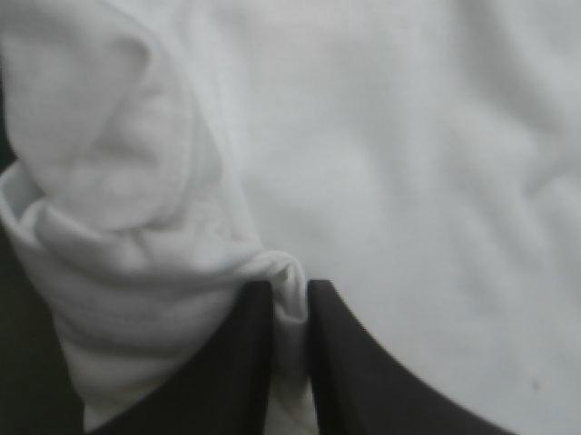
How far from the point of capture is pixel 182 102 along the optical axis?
0.10m

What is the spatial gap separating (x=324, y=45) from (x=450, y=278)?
0.08 m

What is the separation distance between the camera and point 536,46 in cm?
13.5

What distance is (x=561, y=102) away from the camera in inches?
5.48

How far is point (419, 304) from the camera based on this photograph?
14.3 centimetres

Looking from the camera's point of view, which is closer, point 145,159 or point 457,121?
point 145,159

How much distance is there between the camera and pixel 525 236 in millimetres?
147

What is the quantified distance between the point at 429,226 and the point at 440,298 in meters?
0.03

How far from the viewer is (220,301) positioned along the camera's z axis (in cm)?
10.7

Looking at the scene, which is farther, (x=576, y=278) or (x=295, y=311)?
(x=576, y=278)

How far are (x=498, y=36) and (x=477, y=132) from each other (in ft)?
0.09

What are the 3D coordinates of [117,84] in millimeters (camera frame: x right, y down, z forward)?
(-36, -23, 96)

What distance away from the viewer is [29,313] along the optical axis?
12.2cm

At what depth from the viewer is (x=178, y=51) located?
0.352 ft

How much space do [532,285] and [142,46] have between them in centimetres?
14.0

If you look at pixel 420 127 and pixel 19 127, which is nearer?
pixel 19 127

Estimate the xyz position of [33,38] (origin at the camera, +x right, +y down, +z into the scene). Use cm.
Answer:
(-5.2, -3.2, 9.2)

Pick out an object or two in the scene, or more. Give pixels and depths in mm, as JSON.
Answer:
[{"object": "T-shirt", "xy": [389, 154], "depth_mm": 133}]
